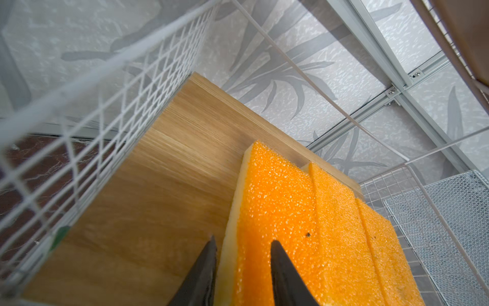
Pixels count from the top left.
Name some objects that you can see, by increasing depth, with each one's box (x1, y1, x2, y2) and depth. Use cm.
1. orange sponge: [233, 142, 321, 306]; 12.9 cm
2. orange sponge: [309, 163, 384, 305]; 13.2 cm
3. orange sponge: [356, 199, 424, 306]; 15.7 cm

